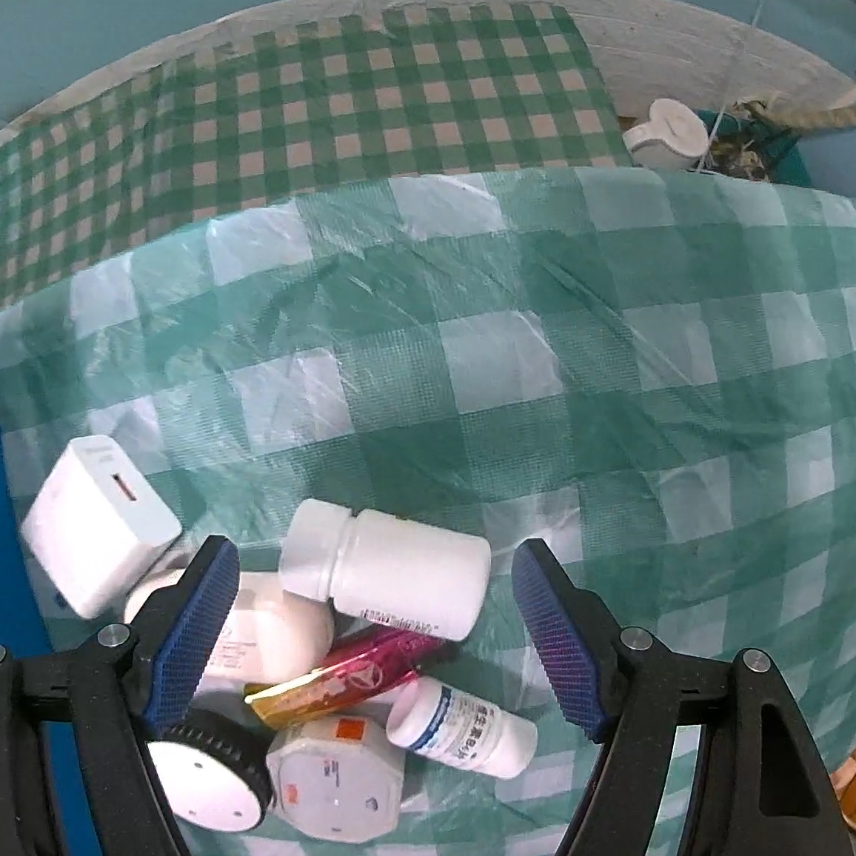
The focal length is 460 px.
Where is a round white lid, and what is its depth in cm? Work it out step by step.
Location: (318, 525)
Opposite edges: (298, 594), (325, 502)
Size in pixels = √((325 − 298)² + (594 − 502)²) = 96 px
Physical size ≈ 2.8 cm
Distance = focal length × physical size / size in pixels = 460 × 2.8 / 96 = 13.4 cm
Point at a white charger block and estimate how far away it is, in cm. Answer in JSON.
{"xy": [95, 529], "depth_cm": 13.0}
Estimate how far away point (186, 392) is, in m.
0.15
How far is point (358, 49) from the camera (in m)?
0.45
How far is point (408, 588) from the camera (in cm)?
11.7
